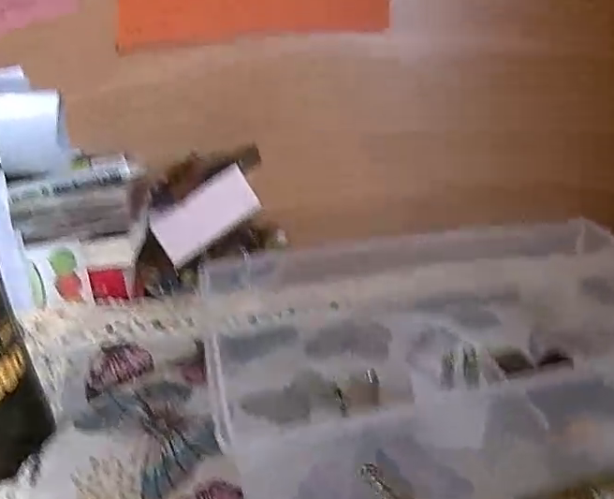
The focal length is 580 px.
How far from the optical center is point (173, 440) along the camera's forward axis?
0.284 m

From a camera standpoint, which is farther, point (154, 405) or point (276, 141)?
point (276, 141)

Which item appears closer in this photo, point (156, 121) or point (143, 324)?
point (143, 324)

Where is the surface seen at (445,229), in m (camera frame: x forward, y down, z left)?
(0.497, -0.018, -0.121)

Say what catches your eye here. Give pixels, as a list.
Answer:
- clear plastic organizer box (460, 355)

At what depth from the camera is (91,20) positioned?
15.18 inches

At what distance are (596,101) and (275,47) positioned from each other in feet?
0.959

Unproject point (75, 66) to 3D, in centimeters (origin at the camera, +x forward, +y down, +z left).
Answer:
(39.5, -14.3, 17.9)

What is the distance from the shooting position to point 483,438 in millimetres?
202

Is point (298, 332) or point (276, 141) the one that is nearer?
point (298, 332)

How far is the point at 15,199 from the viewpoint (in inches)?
12.11

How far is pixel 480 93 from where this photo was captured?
1.511ft

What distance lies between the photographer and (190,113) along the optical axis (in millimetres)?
427

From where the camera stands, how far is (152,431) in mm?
291

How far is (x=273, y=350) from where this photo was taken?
364mm

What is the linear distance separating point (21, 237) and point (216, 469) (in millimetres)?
175

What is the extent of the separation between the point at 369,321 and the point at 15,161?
0.839 ft

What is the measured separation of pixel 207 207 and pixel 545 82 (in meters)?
0.306
